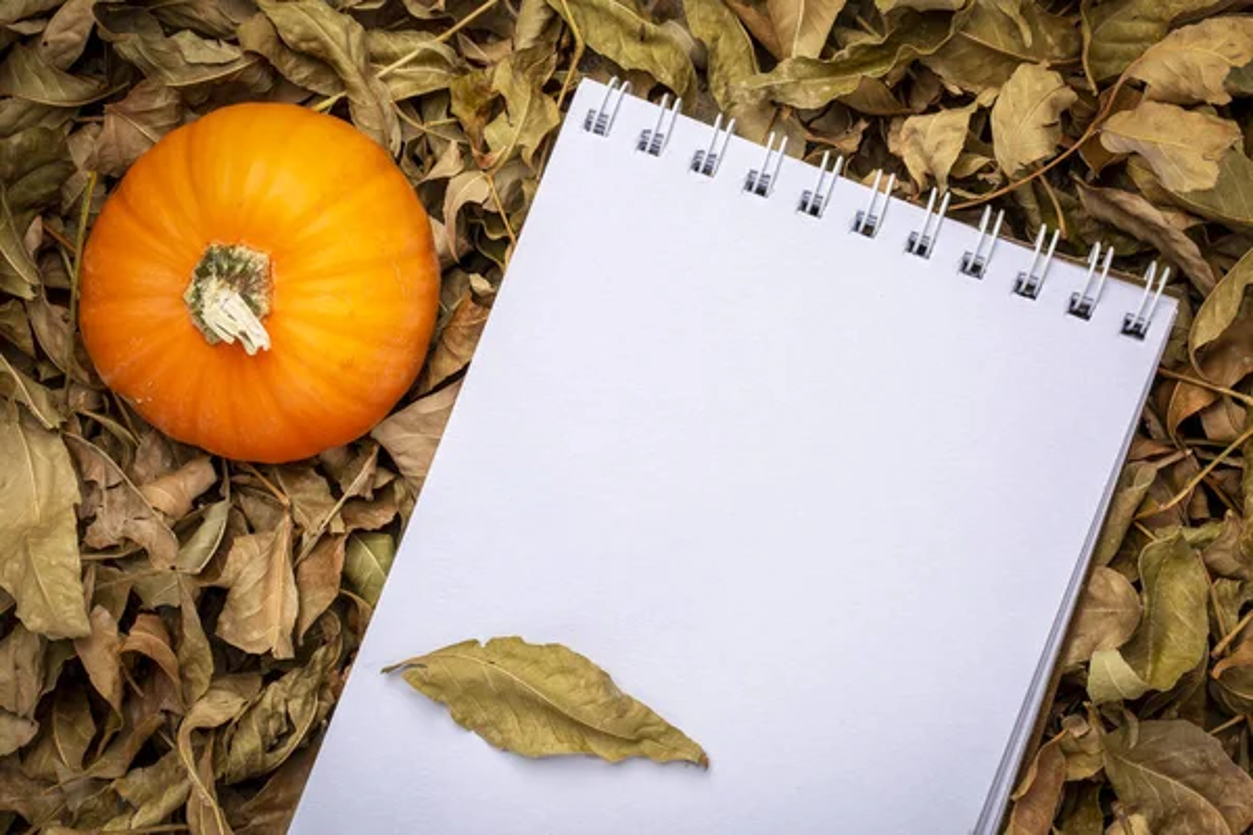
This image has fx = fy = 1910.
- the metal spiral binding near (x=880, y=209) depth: 460 mm
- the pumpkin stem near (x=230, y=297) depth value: 433 mm
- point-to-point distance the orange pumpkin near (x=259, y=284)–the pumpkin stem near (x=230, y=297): 8 mm
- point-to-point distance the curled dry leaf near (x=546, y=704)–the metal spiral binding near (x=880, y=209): 142 mm
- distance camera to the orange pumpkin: 438 mm
